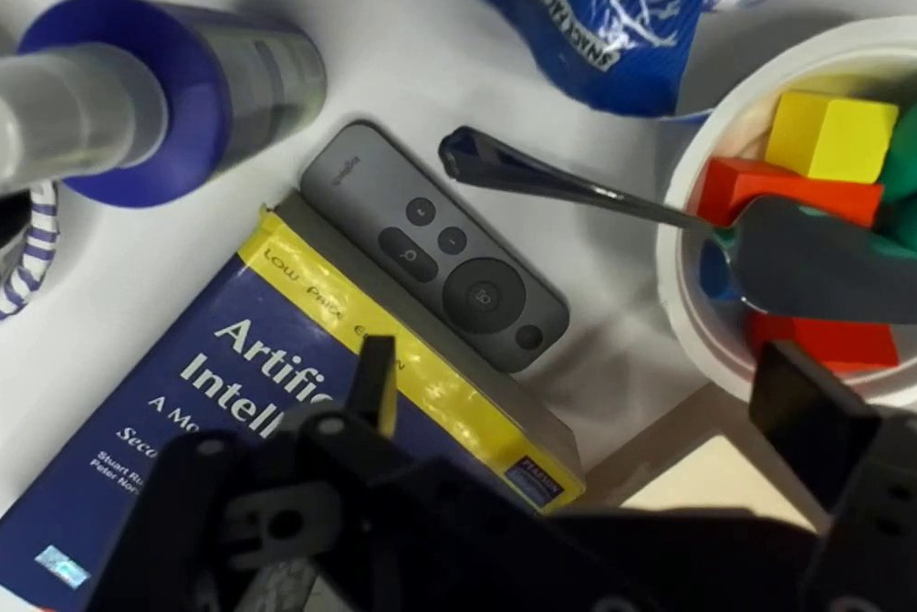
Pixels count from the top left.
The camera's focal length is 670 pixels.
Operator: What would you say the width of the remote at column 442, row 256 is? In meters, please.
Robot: About 0.046 meters, judging by the image.
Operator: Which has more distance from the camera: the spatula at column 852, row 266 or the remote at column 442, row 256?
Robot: the remote
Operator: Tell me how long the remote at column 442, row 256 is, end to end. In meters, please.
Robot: Looks like 0.139 meters.
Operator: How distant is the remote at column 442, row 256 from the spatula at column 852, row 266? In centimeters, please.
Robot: It comes to 16.6 centimeters.
